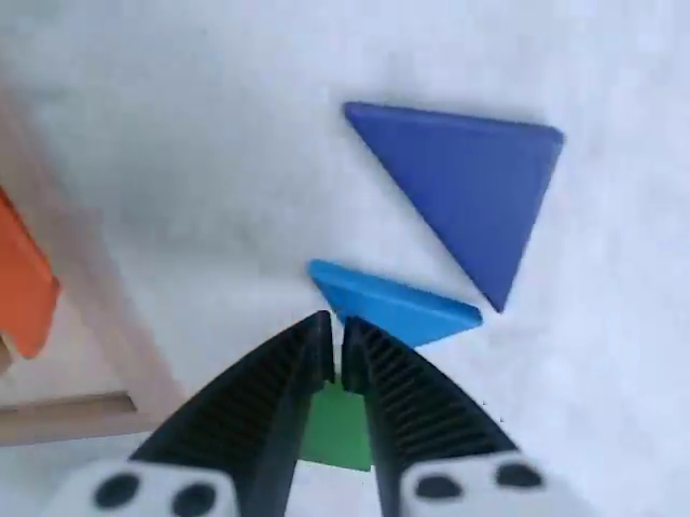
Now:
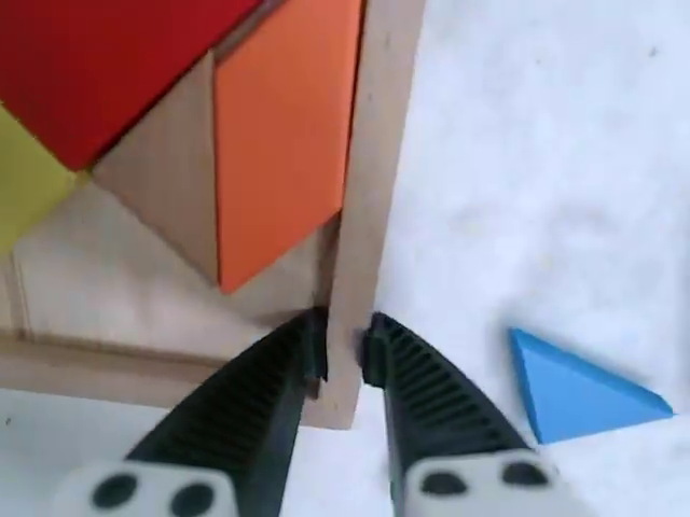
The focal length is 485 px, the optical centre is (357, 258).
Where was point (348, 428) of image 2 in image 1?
hidden
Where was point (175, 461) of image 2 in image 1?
on the gripper
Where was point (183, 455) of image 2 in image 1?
on the gripper
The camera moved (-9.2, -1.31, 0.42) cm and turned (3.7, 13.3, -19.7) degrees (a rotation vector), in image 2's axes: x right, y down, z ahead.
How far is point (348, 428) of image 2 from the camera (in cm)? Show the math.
Same point in image 1: hidden, so can't triangulate
Estimated depth: about 13.1 cm
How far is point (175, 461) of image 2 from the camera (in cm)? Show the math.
Same point in image 1: it moves with the camera, so can't triangulate
Estimated depth: about 8.1 cm
